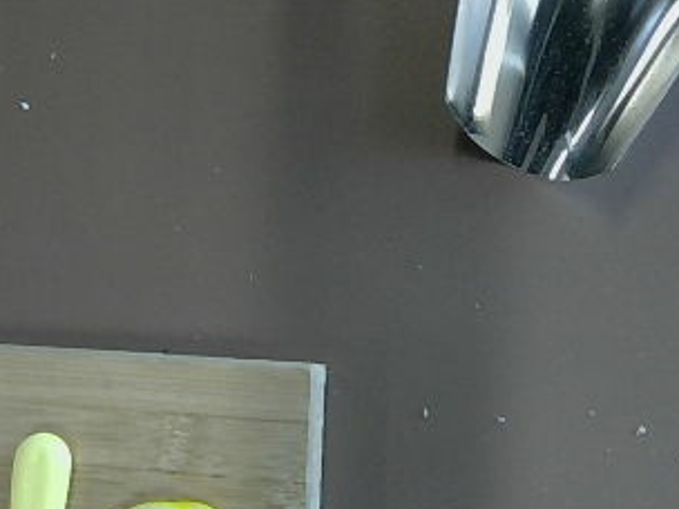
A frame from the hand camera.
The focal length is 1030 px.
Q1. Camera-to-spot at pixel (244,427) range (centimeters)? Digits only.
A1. 39.7

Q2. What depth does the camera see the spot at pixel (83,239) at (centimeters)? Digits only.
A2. 43.2

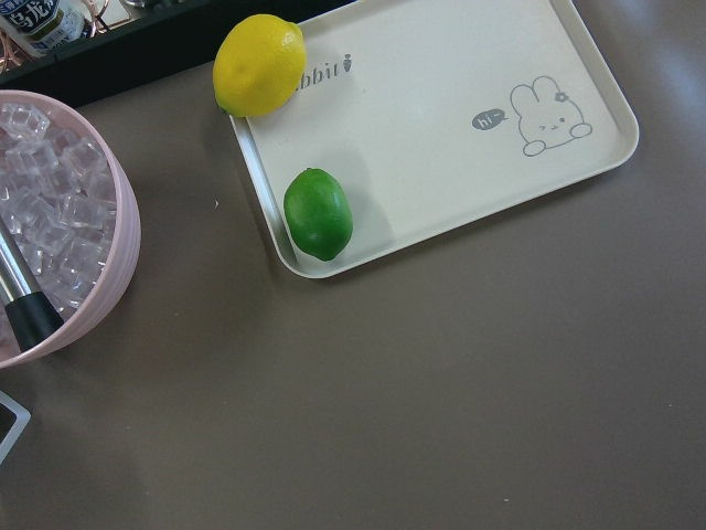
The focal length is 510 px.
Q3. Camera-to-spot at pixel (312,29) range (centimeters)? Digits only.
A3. 45.9

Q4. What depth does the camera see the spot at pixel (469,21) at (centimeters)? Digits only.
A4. 45.1

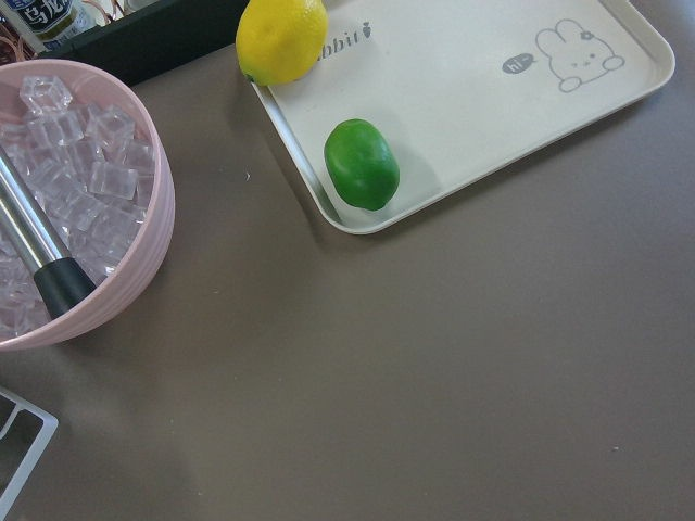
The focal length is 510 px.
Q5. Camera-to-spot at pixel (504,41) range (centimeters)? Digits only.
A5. 42.5

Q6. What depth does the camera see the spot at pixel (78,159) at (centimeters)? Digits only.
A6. 34.8

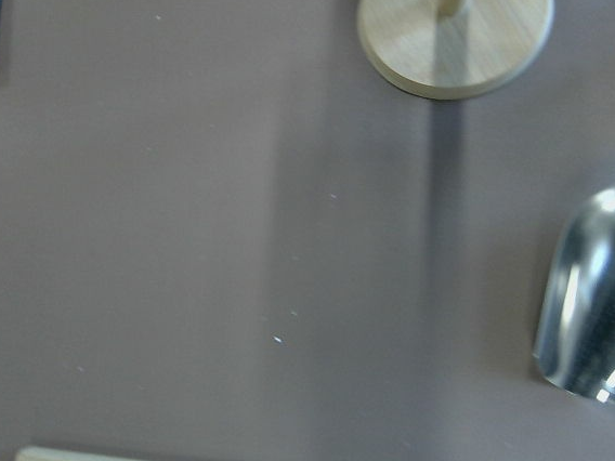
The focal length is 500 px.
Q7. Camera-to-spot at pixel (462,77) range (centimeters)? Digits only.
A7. 37.9

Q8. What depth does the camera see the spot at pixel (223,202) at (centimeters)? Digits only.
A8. 41.2

